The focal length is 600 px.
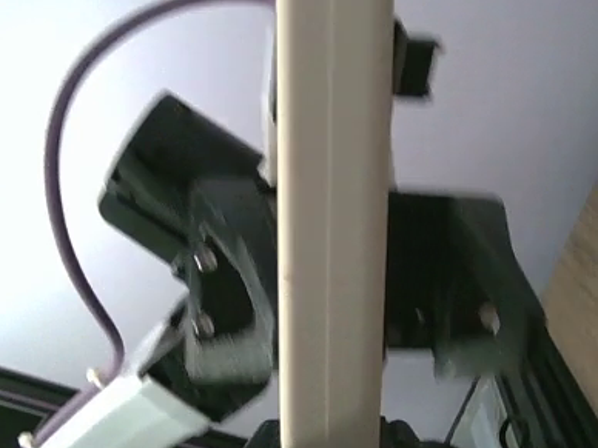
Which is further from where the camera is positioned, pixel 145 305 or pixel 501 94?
pixel 145 305

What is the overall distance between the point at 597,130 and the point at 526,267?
0.167 m

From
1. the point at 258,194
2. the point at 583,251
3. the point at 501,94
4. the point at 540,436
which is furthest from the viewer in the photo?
the point at 501,94

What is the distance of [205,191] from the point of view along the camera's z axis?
0.193m

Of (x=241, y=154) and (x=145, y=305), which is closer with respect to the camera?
(x=241, y=154)

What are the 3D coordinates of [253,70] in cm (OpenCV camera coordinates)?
(-4.5, -15.6, 61.5)

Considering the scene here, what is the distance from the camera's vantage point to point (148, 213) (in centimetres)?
29.2

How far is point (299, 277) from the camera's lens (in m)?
0.067

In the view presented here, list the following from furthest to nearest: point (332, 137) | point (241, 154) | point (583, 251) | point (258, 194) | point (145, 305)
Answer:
point (145, 305) > point (583, 251) > point (241, 154) > point (258, 194) > point (332, 137)

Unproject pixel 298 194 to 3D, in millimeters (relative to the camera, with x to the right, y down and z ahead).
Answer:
(0, -3, 65)

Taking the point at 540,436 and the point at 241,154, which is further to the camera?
the point at 540,436

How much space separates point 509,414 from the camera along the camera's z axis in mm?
584

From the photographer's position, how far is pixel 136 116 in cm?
64.5

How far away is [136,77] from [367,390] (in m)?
0.609

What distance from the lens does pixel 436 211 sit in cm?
21.1

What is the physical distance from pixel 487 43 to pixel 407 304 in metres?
0.453

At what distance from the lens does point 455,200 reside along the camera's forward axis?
0.202m

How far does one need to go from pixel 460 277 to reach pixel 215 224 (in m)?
0.080

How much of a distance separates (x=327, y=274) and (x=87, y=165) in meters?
0.651

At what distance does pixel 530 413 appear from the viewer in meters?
0.541

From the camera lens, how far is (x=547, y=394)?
527 mm

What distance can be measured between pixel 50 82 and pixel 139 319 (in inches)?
11.40

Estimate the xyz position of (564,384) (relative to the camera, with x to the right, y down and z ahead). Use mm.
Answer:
(230, 138, 505)
